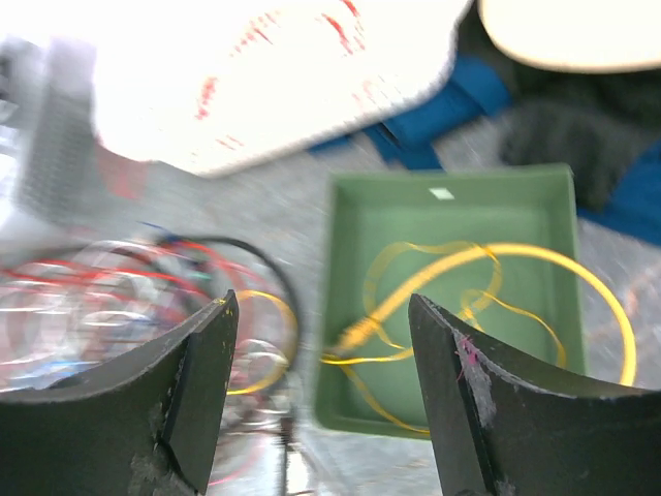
The estimated depth of the spot at pixel <240, 48> from the camera is 0.488 metres.
The depth of the spot at pixel <117, 212> exceeds that of the spot at pixel <485, 235> by 0.112 metres.
The spot at pixel <555, 95> sits 0.332 metres from the camera.
From the lens, the spot at pixel <180, 147> is about 0.351 metres away.
Measured point to point, the spot at pixel <520, 93> and the spot at pixel <555, 95> are 0.028 metres apart.
The spot at pixel <520, 93> appears at a camera distance of 0.346 metres.
The image puts the spot at pixel <265, 477> at a depth of 0.334 metres.
